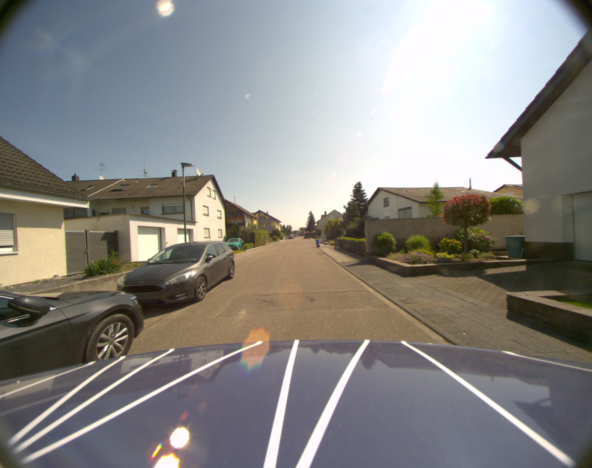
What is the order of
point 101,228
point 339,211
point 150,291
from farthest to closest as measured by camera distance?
1. point 339,211
2. point 101,228
3. point 150,291

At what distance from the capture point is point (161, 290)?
4.34 m

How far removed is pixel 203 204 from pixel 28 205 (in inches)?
766

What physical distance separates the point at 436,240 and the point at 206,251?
10803mm

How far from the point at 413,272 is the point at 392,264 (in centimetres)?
173

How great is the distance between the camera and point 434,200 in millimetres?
18652

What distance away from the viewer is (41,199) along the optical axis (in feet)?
22.6

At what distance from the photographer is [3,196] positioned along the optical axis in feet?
19.8

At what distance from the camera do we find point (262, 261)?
13.7 meters

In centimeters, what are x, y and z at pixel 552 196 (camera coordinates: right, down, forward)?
(839, -132, 684)

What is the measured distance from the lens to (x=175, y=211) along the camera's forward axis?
2397 cm

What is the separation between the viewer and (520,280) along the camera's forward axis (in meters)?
5.73

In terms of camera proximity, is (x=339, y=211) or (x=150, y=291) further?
(x=339, y=211)

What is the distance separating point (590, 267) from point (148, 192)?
32.1 meters

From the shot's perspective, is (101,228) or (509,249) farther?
(101,228)

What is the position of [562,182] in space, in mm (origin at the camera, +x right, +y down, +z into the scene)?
(8387, -1690, 6571)

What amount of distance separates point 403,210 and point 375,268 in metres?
18.7

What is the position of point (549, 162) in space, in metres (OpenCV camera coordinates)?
(8.34, -2.44, 6.88)

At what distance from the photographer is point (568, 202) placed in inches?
262

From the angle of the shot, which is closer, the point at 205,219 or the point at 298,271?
the point at 298,271

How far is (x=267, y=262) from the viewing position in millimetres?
12751

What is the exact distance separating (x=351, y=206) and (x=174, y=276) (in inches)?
1214

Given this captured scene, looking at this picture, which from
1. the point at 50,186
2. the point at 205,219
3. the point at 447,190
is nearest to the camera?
the point at 50,186
